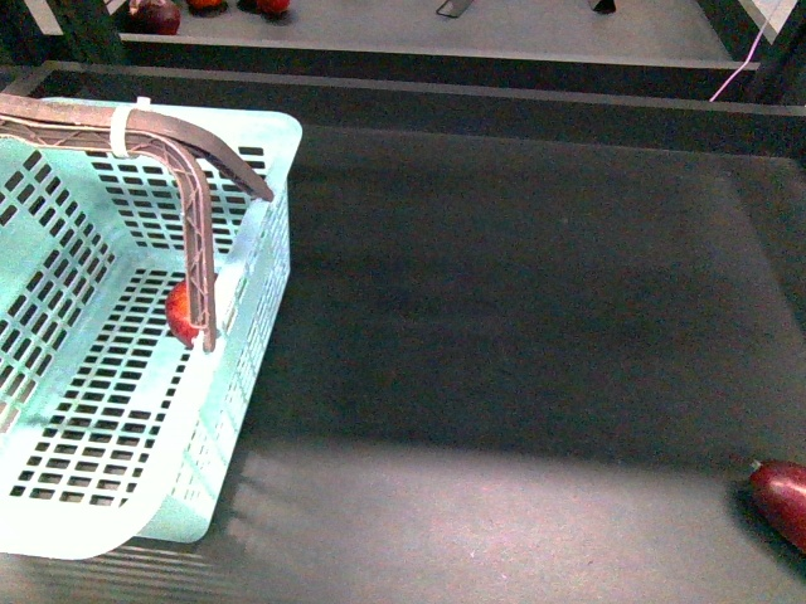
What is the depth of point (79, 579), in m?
0.476
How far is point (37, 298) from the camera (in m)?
0.499
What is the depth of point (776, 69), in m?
0.744
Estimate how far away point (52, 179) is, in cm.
51.6
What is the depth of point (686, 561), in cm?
42.9
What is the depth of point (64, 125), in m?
0.279
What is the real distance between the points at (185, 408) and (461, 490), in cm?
26.7
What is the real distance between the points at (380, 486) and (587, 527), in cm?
18.7
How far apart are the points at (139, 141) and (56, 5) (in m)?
0.649
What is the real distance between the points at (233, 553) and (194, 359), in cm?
21.5
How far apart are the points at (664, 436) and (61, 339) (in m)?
0.646
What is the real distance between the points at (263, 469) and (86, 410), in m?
0.200
